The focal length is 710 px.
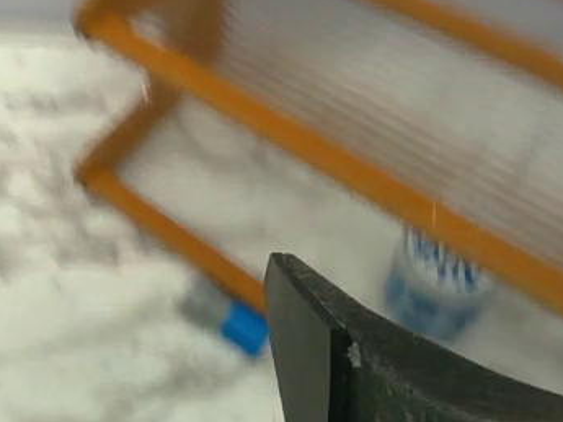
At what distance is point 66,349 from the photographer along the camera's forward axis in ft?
1.632

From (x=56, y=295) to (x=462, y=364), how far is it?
1.535 feet

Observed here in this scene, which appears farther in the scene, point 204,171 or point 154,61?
point 204,171

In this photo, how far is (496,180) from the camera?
0.570 m

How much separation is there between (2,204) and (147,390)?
0.653 ft

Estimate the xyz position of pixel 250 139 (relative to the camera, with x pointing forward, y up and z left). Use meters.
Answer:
(0.591, 0.059, 0.027)

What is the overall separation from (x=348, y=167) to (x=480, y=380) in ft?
1.007

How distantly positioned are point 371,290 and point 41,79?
34.5 cm

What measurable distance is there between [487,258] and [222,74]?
32.3cm

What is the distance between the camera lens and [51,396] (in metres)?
0.480

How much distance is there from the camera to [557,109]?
60.8cm

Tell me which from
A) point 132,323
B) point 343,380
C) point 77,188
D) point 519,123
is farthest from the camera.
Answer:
point 519,123

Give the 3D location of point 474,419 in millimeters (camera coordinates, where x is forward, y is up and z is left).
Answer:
(65, -18, -16)

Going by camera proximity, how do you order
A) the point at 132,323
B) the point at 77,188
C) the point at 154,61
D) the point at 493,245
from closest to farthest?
the point at 493,245 → the point at 154,61 → the point at 132,323 → the point at 77,188

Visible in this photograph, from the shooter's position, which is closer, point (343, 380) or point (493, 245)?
point (343, 380)

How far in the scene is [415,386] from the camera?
0.270ft

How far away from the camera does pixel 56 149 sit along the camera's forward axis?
58.3 centimetres

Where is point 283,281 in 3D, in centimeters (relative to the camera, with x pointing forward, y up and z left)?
(13.4, -1.3, 0.0)

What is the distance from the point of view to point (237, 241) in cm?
54.4

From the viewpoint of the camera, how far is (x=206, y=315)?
0.490 meters

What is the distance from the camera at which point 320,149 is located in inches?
15.60

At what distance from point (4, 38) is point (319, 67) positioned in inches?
11.87

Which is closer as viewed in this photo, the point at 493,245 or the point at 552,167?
the point at 493,245
